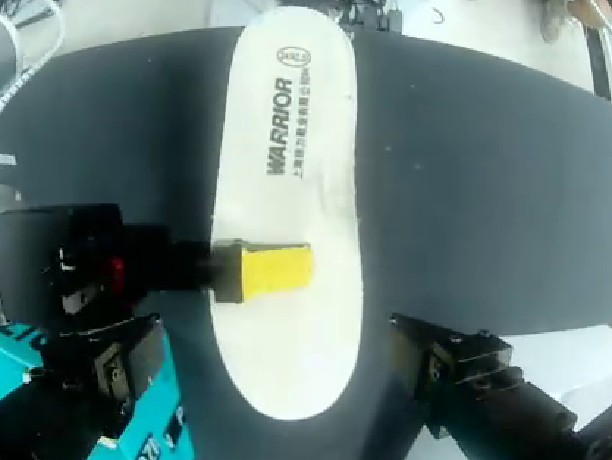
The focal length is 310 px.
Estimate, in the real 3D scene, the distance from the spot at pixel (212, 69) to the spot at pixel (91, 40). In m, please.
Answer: About 1.224 m apart.
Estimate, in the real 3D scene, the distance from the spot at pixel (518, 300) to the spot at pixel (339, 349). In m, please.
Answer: About 0.329 m apart.
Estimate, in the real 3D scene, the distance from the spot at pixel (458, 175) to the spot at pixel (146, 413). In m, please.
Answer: About 0.462 m apart.
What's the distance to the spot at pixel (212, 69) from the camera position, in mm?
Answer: The camera is 301 mm from the spot at pixel (212, 69).
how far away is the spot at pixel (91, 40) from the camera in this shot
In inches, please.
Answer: Depth: 36.5 in.
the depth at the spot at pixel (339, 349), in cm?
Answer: About 17.2 cm from the camera.
